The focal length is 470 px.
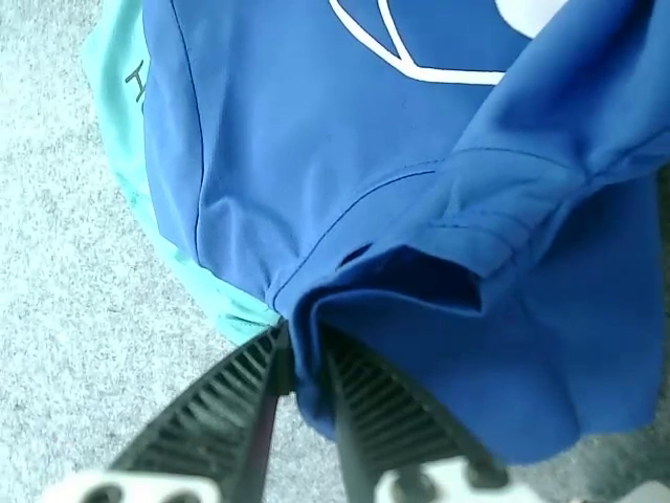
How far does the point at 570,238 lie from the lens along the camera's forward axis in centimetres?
15.3

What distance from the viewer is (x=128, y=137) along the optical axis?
0.27m

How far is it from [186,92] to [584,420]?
0.20 m

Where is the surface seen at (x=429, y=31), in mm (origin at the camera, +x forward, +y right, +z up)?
(171, 35, 80)

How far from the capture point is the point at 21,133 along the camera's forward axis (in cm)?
36.3

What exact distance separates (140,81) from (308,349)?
214 millimetres

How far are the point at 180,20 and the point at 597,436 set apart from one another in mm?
238

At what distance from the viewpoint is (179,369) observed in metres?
0.28

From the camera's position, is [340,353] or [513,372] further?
[513,372]

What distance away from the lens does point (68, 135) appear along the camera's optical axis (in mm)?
334

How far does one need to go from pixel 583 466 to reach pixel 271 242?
5.79 inches

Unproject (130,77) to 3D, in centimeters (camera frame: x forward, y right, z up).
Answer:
(26.8, -11.5, 9.9)

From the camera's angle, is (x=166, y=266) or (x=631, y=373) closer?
(x=631, y=373)

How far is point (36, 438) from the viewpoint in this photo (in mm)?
349

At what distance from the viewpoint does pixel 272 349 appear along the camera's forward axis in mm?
117

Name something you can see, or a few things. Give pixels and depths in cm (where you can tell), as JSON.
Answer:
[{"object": "teal shirt", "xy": [121, 86], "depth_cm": 27.1}, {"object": "blue shirt", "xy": [419, 200]}]

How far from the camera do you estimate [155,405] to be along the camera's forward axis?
0.29 metres

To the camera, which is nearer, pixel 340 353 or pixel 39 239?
pixel 340 353
